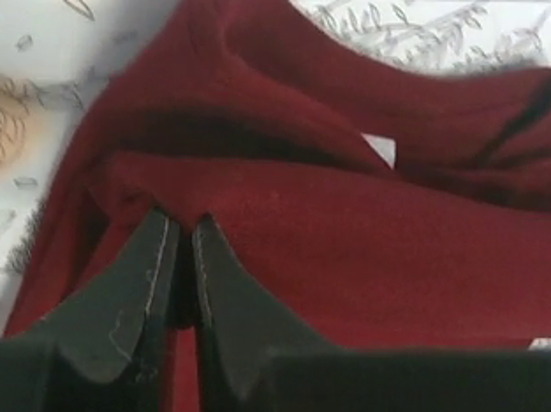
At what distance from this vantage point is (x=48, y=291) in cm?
18.3

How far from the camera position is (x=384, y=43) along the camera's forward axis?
0.21 metres

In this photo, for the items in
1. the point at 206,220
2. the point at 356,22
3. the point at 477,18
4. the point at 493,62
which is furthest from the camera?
the point at 493,62

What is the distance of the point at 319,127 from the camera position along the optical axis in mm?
187

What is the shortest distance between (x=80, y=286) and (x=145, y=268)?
0.280 ft

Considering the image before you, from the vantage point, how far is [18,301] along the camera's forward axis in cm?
18.8

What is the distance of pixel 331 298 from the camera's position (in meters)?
0.20

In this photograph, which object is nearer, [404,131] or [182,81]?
[182,81]

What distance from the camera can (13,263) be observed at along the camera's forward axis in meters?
0.18

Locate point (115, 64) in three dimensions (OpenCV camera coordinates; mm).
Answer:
(-39, -34, 162)

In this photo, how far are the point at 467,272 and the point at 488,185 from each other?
7.4 centimetres

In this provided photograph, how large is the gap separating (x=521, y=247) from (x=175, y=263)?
165 millimetres

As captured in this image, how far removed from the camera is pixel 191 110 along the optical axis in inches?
6.57

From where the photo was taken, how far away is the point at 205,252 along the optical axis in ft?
0.37

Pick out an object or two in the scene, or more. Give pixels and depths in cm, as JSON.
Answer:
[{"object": "maroon cloth", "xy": [377, 222], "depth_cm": 19.2}]

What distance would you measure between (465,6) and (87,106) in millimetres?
130

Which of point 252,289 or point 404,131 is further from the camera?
point 404,131

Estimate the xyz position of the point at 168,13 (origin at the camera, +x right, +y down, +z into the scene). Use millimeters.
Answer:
(-26, -47, 162)
